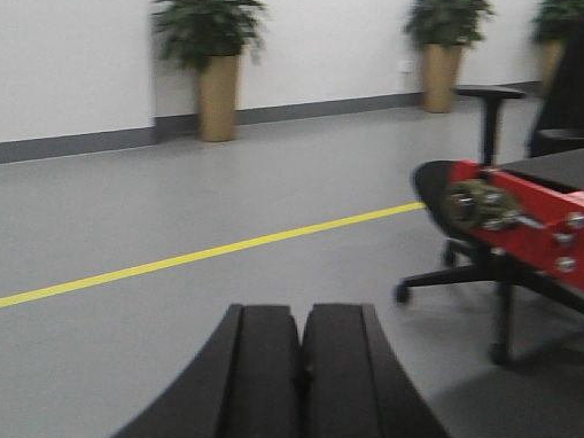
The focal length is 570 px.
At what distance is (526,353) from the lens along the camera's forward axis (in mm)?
1692

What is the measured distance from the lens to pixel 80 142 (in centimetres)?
316.6

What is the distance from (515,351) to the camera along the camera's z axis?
169.8 cm

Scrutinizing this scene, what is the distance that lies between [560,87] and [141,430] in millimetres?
2053

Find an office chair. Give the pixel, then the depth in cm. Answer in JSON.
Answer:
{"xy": [504, 297], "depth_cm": 173.6}

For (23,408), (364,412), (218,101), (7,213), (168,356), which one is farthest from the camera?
(218,101)

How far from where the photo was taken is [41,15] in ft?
9.323

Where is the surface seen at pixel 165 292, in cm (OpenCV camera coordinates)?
(-41.5, 24.2, 189.4)

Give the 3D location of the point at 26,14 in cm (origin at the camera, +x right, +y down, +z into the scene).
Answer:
(-132.4, -102.3, 280.6)

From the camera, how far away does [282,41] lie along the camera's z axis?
3.800 m

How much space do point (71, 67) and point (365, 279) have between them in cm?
200.3

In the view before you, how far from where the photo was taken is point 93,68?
3.057 meters

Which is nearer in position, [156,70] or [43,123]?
[43,123]

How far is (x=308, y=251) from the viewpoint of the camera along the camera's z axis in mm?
2203

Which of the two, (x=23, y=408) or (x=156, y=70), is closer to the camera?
(x=23, y=408)

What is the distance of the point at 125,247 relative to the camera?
2.180m

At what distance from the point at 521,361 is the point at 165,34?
8.666 feet

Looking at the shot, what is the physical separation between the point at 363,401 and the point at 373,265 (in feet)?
6.739
